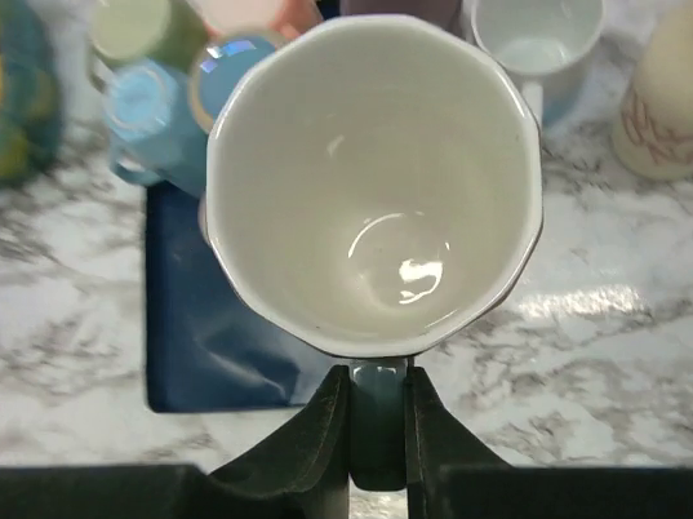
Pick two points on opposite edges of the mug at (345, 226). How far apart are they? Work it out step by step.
Actual size ≈ 7.6 cm
Edges: (208, 150), (492, 308)
Size in the image = sqrt((492 - 208)^2 + (308 - 150)^2) = 325 px
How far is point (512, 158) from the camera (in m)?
0.122
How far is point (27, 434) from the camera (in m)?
0.479
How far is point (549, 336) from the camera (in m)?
0.395
